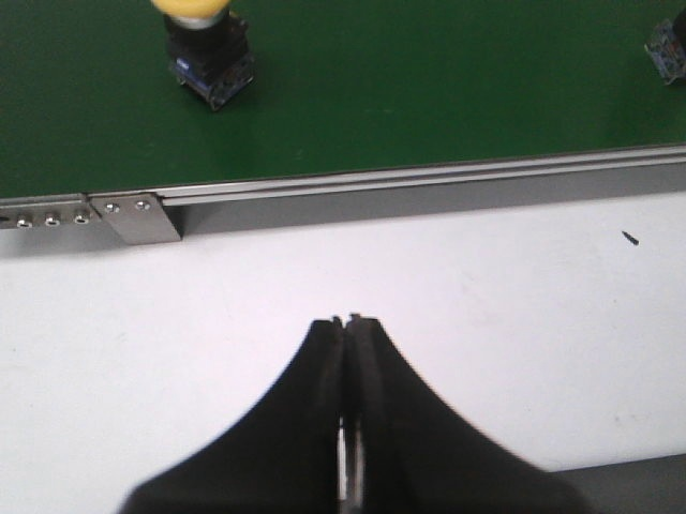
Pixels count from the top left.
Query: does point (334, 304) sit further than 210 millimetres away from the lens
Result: Yes
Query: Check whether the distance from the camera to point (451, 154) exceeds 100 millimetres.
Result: Yes
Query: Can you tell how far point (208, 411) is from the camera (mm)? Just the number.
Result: 304
